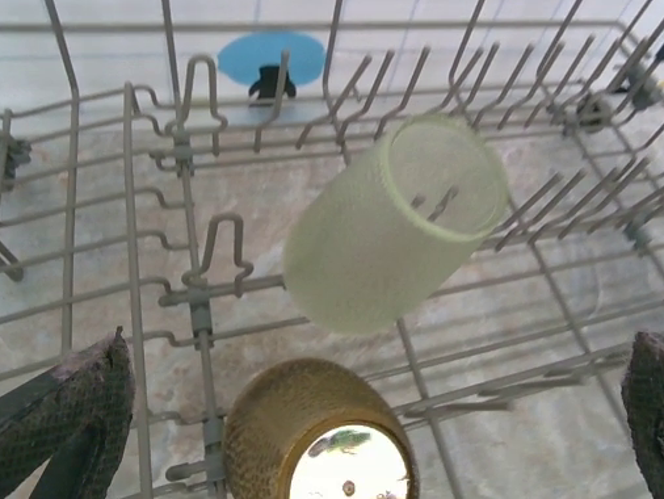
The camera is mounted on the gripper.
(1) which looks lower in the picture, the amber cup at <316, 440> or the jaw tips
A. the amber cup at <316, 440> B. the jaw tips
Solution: A
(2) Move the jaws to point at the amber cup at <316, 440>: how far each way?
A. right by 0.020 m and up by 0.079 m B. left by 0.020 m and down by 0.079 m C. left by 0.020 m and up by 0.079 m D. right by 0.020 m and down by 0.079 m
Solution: B
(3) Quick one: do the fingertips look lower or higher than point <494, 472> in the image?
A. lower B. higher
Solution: B
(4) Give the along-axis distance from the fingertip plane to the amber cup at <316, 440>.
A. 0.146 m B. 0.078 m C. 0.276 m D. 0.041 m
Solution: D
